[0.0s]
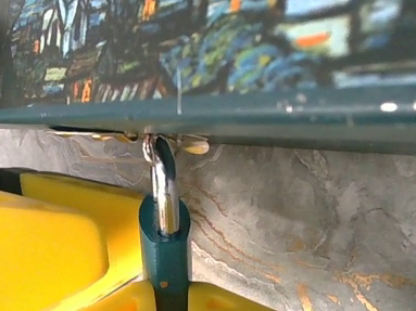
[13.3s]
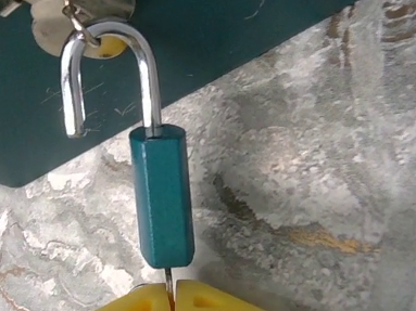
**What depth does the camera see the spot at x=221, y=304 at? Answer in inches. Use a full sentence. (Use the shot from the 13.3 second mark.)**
Along the camera's viewing axis, the spot at x=221, y=304 is 3.2 inches out.

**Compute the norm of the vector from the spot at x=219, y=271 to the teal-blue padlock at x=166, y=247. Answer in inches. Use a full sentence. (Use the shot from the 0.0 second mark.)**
distance from the spot at x=219, y=271 to the teal-blue padlock at x=166, y=247 is roughly 2.4 inches

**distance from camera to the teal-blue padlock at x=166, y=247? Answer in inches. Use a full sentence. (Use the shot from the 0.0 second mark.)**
The teal-blue padlock at x=166, y=247 appears at a camera distance of 3.4 inches.

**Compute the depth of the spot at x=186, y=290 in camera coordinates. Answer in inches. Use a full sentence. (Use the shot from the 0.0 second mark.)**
By my estimate, the spot at x=186, y=290 is 3.5 inches from the camera.

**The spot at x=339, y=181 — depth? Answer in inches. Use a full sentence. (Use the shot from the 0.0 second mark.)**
Along the camera's viewing axis, the spot at x=339, y=181 is 4.5 inches out.

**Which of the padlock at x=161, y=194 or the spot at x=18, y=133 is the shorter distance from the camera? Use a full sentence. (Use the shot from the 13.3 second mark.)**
Out of the padlock at x=161, y=194 and the spot at x=18, y=133, closest to the camera is the padlock at x=161, y=194.

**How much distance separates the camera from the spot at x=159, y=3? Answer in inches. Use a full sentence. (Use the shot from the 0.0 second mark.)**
The camera sees the spot at x=159, y=3 at a depth of 2.0 inches.

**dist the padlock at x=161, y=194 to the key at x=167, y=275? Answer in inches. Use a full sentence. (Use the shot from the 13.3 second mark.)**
The padlock at x=161, y=194 and the key at x=167, y=275 are 0.8 inches apart.

